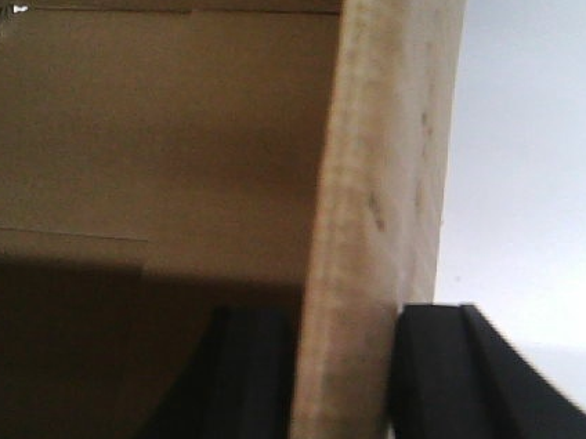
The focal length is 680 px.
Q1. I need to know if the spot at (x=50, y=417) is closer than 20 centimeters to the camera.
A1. No

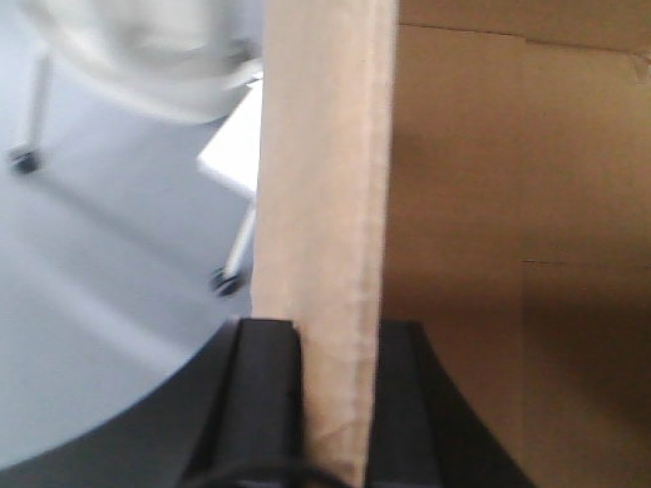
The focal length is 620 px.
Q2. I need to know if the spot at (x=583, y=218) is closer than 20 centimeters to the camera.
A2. No

